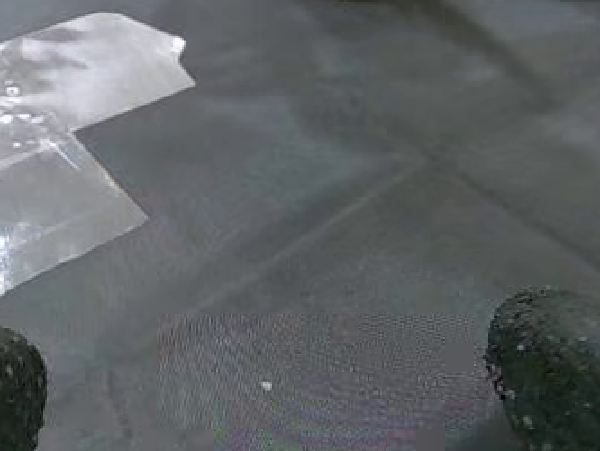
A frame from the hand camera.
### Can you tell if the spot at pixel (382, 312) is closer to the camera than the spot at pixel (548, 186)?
Yep

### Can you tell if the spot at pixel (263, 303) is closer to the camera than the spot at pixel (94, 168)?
Yep

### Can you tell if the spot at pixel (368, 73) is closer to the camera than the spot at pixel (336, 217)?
Nope

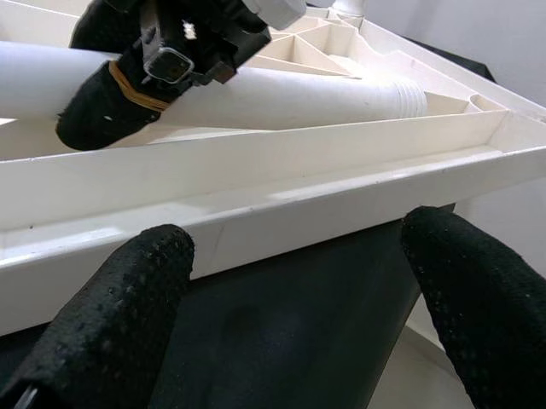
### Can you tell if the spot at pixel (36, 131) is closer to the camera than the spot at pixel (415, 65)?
Yep

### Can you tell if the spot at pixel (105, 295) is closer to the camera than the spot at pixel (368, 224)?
Yep

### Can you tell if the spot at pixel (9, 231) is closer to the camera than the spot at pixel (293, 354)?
Yep

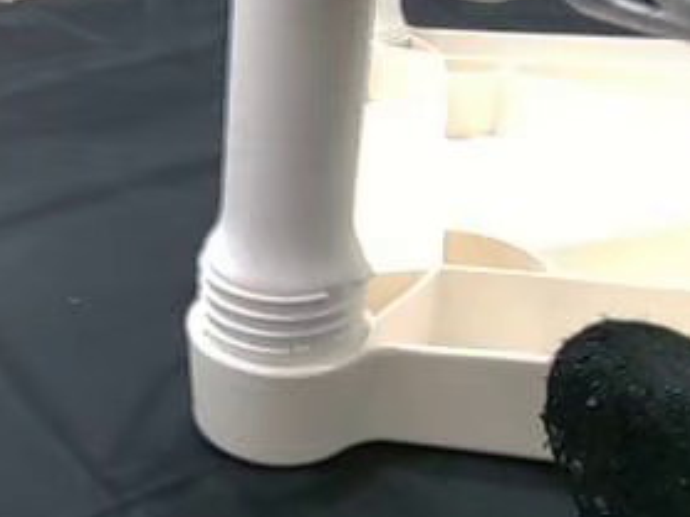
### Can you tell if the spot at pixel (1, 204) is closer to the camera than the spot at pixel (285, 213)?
Nope

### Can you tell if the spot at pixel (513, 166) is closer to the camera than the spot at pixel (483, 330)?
Nope

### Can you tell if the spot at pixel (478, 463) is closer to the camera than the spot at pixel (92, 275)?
Yep

